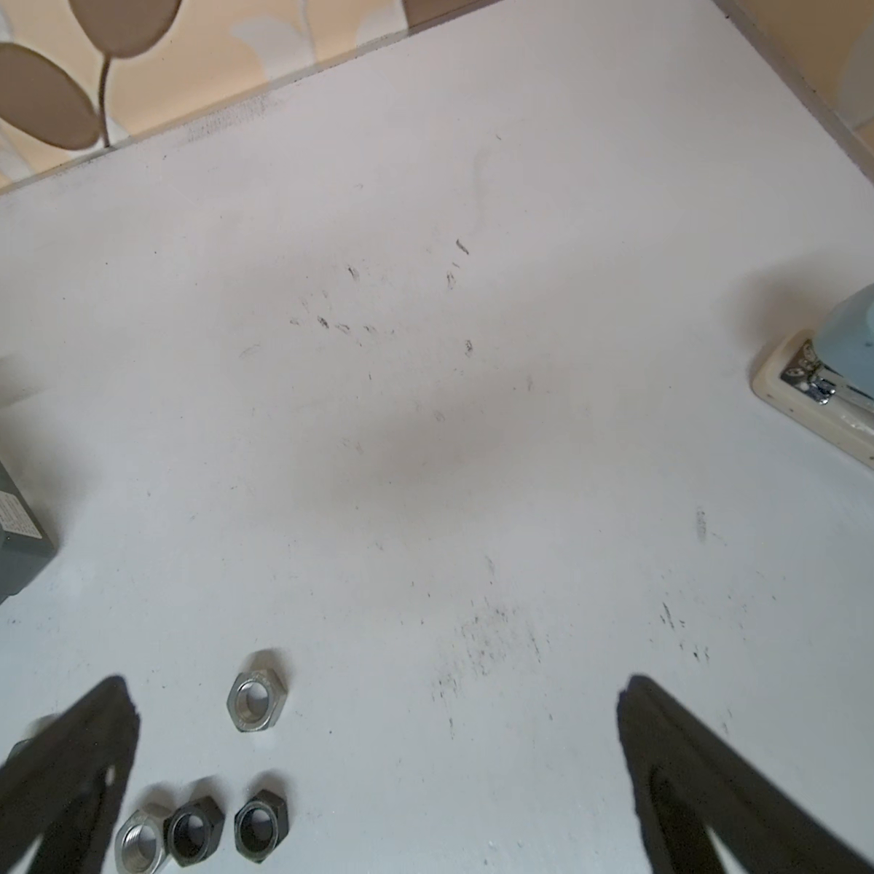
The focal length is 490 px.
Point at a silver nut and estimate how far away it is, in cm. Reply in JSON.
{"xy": [260, 693], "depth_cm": 24.1}
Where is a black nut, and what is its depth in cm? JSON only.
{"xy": [260, 821], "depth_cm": 22.1}
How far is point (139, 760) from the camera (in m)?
0.241
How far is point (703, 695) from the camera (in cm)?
21.0
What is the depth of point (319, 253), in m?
0.331
